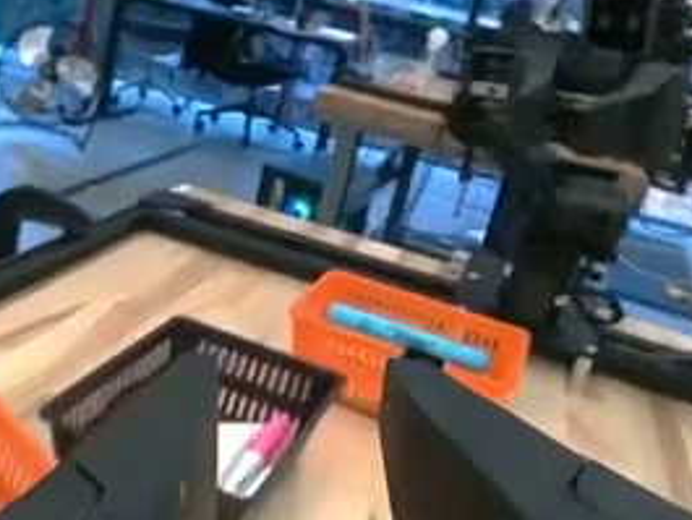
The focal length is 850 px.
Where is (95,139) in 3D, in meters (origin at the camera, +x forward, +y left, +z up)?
(4.340, 1.330, 0.636)

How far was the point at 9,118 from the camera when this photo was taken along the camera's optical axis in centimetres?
429.2

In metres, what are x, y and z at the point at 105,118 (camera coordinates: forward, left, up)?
(4.818, 1.414, 0.828)

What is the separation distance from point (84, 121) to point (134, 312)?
4.085 metres

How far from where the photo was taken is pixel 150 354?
480 millimetres

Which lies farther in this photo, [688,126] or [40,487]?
[688,126]

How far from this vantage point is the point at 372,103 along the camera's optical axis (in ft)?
6.870

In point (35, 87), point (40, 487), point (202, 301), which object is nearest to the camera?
point (40, 487)

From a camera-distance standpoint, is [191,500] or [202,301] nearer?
[191,500]

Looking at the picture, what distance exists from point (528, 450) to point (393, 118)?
80.14 inches

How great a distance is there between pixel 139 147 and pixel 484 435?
4.526m

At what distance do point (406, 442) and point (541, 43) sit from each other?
1.785 ft

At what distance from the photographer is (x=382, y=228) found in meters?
3.119

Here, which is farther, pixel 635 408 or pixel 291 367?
pixel 635 408

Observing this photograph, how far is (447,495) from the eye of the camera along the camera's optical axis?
0.086m

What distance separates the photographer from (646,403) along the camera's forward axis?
2.325 ft

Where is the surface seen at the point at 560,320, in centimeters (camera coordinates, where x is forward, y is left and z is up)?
(76.5, -18.1, -5.2)

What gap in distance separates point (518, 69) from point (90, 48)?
4.369 metres

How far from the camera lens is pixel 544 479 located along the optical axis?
74mm

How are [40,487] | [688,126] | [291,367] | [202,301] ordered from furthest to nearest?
1. [202,301]
2. [688,126]
3. [291,367]
4. [40,487]

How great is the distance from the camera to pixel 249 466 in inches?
17.34

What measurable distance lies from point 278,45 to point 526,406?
158.57 inches

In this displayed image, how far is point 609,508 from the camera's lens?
0.230 ft
